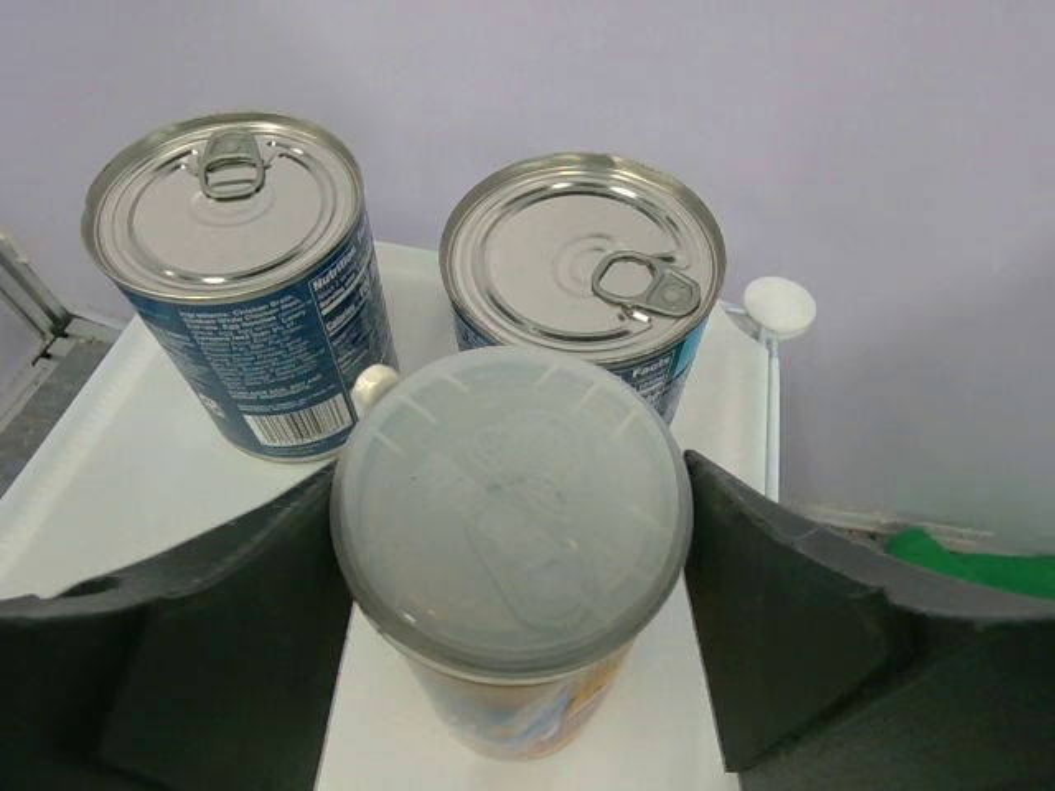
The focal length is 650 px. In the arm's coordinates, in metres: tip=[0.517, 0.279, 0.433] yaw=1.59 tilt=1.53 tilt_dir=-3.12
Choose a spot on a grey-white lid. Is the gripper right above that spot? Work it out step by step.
Grey-white lid: pixel (221, 205)
Going straight down, the gripper lands at: (519, 469)
Gap right in the image ~ -0.097 m
Gap up in the image ~ 0.100 m
Image right, in the arm's axes = (cos(yaw), sin(yaw)) = (cos(1.59), sin(1.59)) = (-0.019, 1.000)
Image up, in the arm's axes = (-sin(yaw), cos(yaw)) = (-1.000, -0.019)
Move = gap right * image right + gap up * image up = -0.097 * (-0.019, 1.000) + 0.100 * (-1.000, -0.019) = (-0.098, -0.099) m
Goal = tip + move = (0.517, 0.279) + (-0.098, -0.099) = (0.419, 0.180) m
Length of the move = sqrt((-0.098)**2 + (-0.099)**2) = 0.139 m
Lined up (within 0.02 m)? 0.139 >= 0.02, so no
